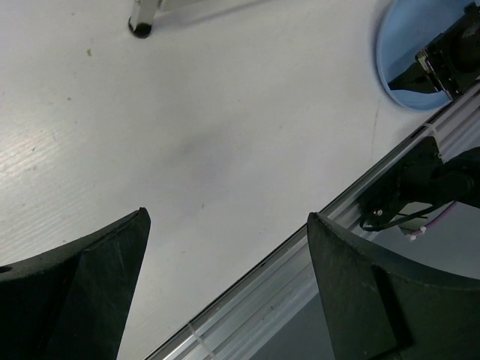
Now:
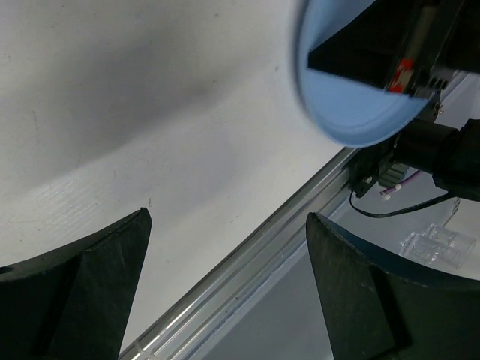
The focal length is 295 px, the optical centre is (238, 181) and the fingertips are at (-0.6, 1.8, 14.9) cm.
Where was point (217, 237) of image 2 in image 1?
[249, 245]
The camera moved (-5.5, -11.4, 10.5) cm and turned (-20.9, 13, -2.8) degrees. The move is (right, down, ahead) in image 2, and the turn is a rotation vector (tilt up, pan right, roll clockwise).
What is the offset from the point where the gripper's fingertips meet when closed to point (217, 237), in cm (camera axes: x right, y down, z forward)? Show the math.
Same point in image 1: (249, 245)
Lens distortion: small
Without the rotation = (249, 245) rotated by (20.9, -13, 2.8) degrees = (180, 135)
Parallax in y = 135 - 237 = -102 px
Pixels from centre = 135 - 181 = -46 px
Depth = (focal length · move down - pixels from centre · move ahead) / parallax = (295 · (-11.4) - (-46) · 10.5) / (-102) = (-3363 - (-483)) / (-102) = -2880 / (-102) = 28.2 cm
Right of the camera = (x - centre x) · depth / focal length = (217 - 238) · 28.2 / 295 = -2.0 cm
Down from the camera = (y - centre y) · depth / focal length = (237 - 181) · 28.2 / 295 = 5.4 cm
From the fingertips = (right, down, depth) - fingertips = (-2.0, 5.4, 28.2) - (-0.6, 1.8, 14.9) = (-1.4, 3.6, 13.3) cm
Is that point where the fingertips would close? no
